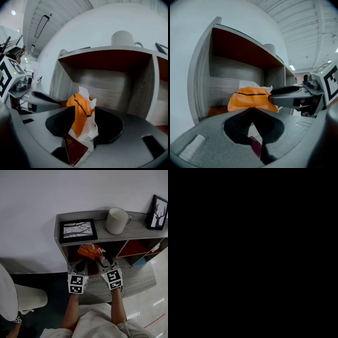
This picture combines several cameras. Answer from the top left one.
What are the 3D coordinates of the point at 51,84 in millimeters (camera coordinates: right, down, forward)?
(-144, 4, 195)

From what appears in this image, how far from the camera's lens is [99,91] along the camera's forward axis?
215 millimetres

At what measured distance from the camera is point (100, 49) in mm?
93

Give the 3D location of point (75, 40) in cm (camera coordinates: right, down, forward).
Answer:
(-8.0, -39.8, 36.7)

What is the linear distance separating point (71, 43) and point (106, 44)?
34.5 cm

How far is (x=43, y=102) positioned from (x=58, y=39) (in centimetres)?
108.1

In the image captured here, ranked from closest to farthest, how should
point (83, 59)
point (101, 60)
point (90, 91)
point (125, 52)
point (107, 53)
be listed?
1. point (125, 52)
2. point (107, 53)
3. point (101, 60)
4. point (83, 59)
5. point (90, 91)

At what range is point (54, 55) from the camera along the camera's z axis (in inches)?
23.24

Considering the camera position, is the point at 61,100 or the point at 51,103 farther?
the point at 61,100

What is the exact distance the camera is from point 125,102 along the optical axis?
0.155 metres

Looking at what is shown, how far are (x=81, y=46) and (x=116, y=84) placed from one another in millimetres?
340

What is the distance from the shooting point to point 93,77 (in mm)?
238

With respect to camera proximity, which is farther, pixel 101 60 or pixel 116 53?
pixel 101 60

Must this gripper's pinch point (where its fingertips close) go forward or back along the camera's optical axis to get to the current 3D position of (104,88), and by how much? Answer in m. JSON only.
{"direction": "forward", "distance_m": 0.097}

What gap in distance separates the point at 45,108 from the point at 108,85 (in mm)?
226

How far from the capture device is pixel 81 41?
12.80 inches

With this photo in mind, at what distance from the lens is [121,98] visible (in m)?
0.164

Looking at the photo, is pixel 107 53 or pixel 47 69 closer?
pixel 107 53

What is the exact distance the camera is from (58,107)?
124 mm

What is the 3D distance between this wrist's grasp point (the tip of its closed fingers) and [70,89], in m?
0.207

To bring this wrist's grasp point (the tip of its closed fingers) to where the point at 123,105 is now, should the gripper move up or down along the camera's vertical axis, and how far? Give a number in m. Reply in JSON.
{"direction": "down", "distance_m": 0.035}

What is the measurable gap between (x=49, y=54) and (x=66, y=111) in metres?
1.116

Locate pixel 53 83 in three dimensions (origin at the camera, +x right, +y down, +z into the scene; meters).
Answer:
(-0.137, 0.000, 0.203)

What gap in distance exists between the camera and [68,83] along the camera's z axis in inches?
10.96

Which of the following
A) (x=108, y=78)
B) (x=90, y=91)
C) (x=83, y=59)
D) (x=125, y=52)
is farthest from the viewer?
(x=90, y=91)

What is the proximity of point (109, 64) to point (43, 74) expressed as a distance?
1.050 metres

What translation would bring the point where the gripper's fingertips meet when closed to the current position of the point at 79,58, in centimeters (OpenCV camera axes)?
(-1.1, -13.7, 4.7)
